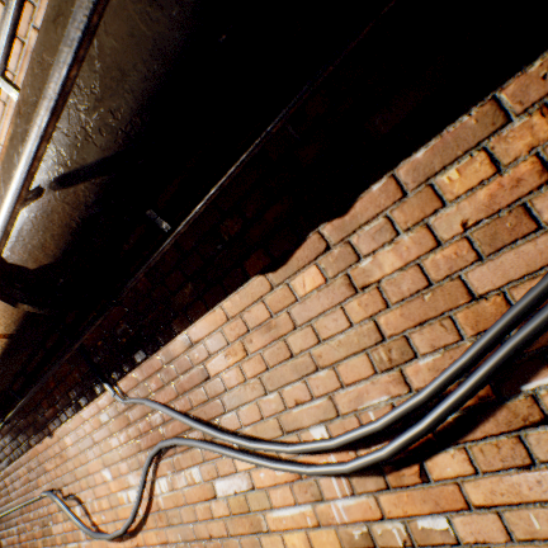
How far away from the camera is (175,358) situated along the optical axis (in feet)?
7.02

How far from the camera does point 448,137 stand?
1.22 m

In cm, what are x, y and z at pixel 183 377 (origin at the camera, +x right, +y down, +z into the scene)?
(-50, 56, 214)

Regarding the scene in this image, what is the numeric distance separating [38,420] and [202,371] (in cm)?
238

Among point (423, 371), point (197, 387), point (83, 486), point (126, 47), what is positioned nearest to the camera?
point (126, 47)

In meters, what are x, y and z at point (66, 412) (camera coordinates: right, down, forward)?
(-1.68, 1.12, 3.07)

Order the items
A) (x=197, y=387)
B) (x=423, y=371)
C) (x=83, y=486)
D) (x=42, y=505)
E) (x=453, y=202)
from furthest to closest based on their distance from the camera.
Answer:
(x=42, y=505) > (x=83, y=486) > (x=197, y=387) > (x=423, y=371) > (x=453, y=202)

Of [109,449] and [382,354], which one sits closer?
[382,354]

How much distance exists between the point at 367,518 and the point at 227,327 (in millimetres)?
934

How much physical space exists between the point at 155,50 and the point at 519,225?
101 cm

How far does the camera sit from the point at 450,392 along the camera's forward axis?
1.24m

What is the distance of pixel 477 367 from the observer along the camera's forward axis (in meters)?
1.25

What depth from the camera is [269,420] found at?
1784mm

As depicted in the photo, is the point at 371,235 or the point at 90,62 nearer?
the point at 90,62

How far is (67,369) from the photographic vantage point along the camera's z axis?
2815 mm

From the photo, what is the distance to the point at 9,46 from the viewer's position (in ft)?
3.66

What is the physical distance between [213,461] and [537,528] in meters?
1.39

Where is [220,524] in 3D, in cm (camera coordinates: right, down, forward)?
(-29, 130, 202)

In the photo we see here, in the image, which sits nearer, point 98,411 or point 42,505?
point 98,411

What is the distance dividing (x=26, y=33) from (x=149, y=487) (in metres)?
2.49

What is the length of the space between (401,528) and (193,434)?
1.15 m

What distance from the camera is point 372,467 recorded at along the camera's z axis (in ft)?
4.83

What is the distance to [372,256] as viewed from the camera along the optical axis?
1.42 m
